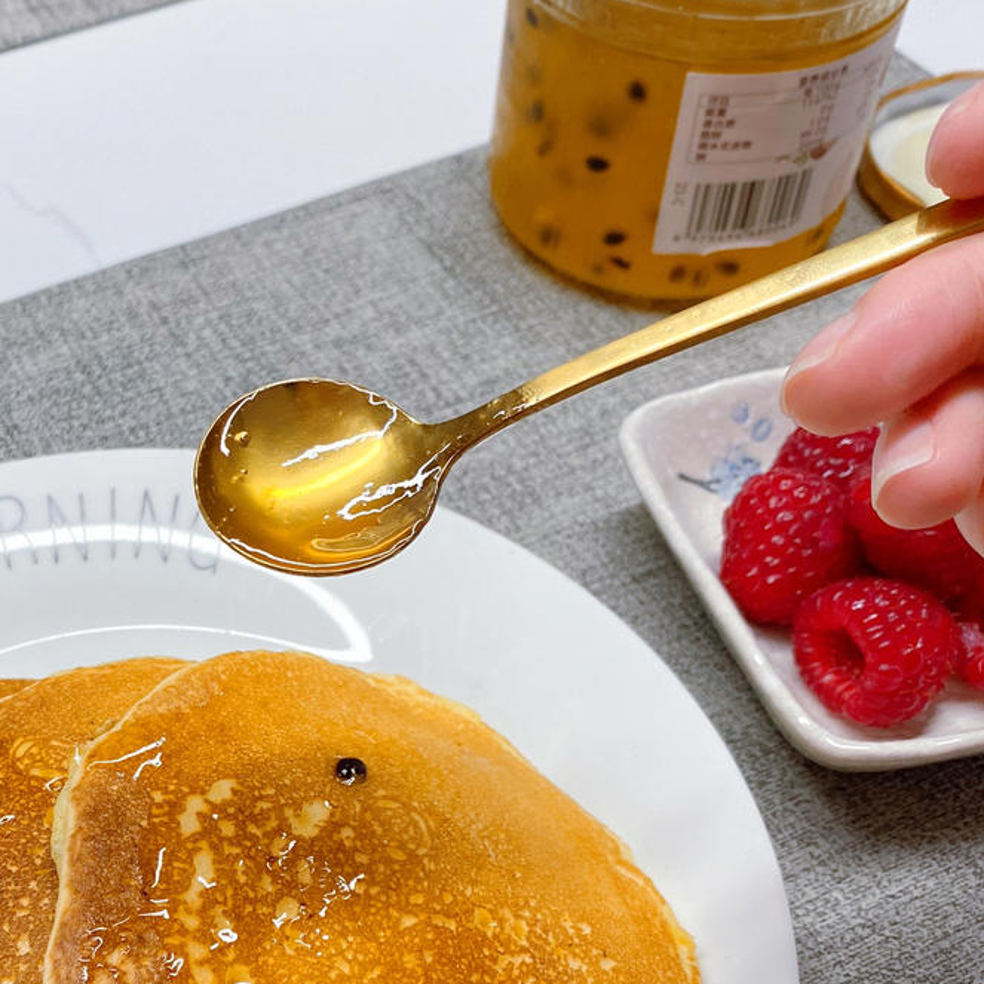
Find the true width of the spoon bowl @ x=318, y=475. Tell me briefly.
Close to 0.03 m.
Set the gripper width for the raspberry @ x=874, y=649: how wide is it? Tell me briefly.
roughly 0.02 m
Out of the stack of pancakes and the raspberry @ x=874, y=649, which is closer in? Tell me briefly.
The stack of pancakes, it seems.
